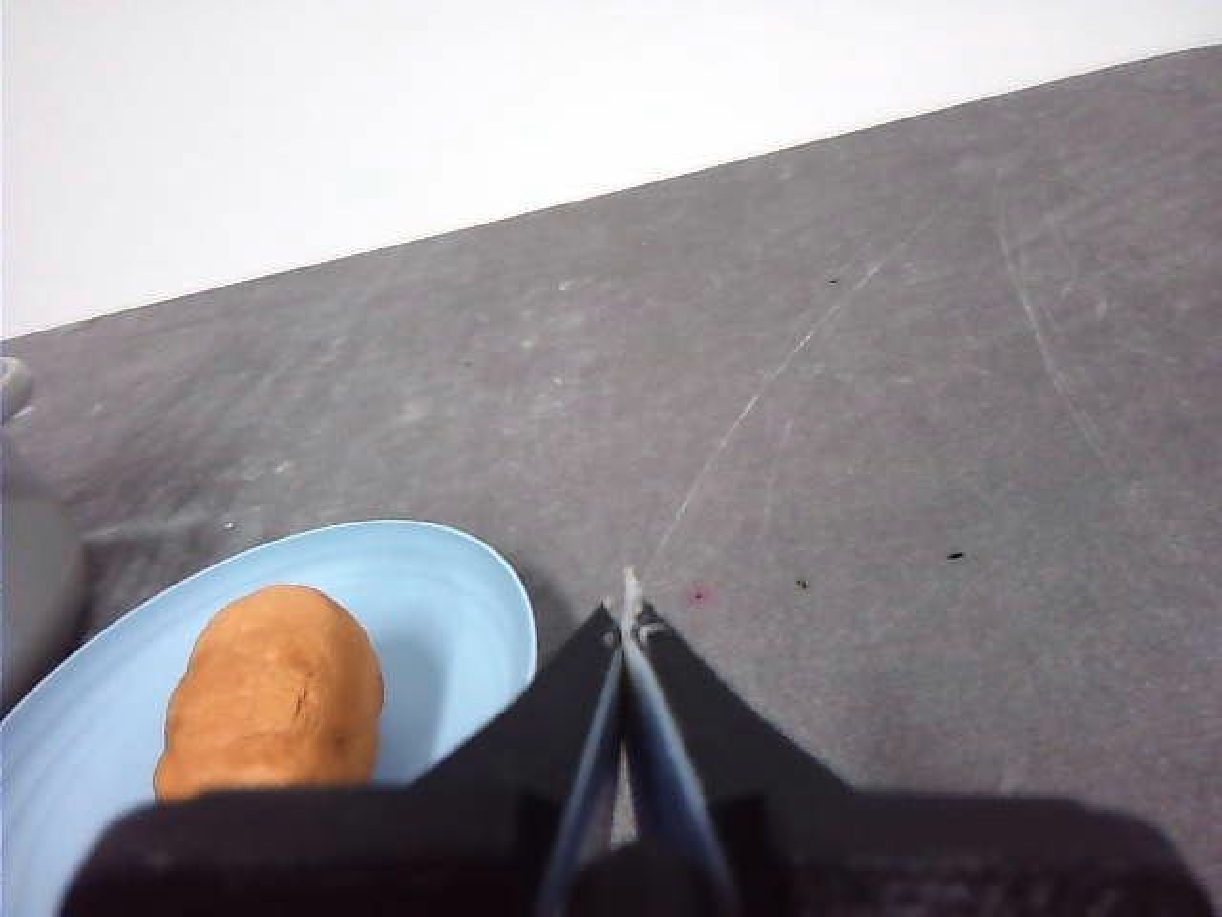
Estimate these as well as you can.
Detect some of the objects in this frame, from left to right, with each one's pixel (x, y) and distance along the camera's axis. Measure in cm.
gray metal pot: [42, 553], 34.5 cm
orange bread roll: [283, 686], 24.1 cm
light blue plate: [449, 621], 32.4 cm

